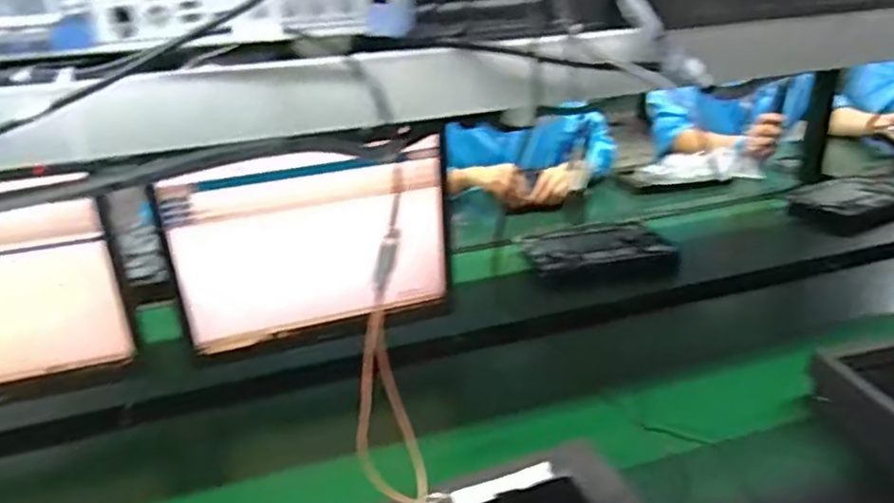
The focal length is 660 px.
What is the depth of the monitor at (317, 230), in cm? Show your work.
Endpoints: (172, 267), (443, 203)
Physical size ≈ 35.7 cm
Apparent size = √((443 - 172)² + (267 - 203)²) = 278 px
Depth = focal length × physical size / apparent size = 660 × 35.7 / 278 = 84.8 cm
